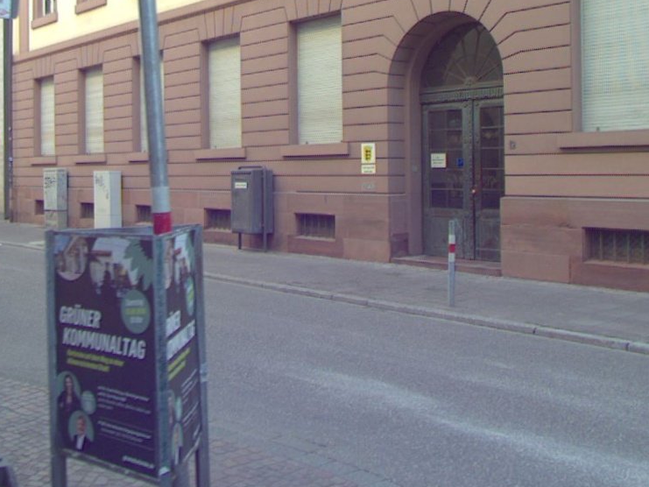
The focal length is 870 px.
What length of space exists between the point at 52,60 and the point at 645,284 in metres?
16.4

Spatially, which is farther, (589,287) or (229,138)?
(229,138)

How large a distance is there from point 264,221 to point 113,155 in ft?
20.1

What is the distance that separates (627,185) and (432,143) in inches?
141

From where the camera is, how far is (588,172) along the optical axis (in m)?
11.8

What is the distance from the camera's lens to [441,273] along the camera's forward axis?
12746 millimetres

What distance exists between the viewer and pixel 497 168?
16218 mm

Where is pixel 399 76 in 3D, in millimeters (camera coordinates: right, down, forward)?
(1163, -2555, 14157)

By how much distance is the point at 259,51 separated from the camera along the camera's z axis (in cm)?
1625

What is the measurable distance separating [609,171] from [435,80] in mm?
4182

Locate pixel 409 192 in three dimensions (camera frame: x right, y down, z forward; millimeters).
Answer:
(1293, -798, 14383)

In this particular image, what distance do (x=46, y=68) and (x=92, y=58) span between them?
8.74 ft

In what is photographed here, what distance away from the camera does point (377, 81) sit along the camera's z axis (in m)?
14.2

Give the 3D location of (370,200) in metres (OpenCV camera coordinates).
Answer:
(0.69, -0.69, 14.49)

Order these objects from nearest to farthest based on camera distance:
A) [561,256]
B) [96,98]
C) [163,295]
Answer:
[163,295] → [561,256] → [96,98]

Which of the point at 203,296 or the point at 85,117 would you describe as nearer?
the point at 203,296

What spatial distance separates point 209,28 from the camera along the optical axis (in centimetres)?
1728

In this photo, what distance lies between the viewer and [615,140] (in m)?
11.5

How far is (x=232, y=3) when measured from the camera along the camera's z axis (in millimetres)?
16674

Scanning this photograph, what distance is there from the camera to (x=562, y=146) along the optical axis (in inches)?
475

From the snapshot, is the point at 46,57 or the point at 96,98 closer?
the point at 96,98

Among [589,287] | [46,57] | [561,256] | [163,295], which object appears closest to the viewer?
[163,295]

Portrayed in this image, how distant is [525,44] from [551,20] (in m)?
0.43
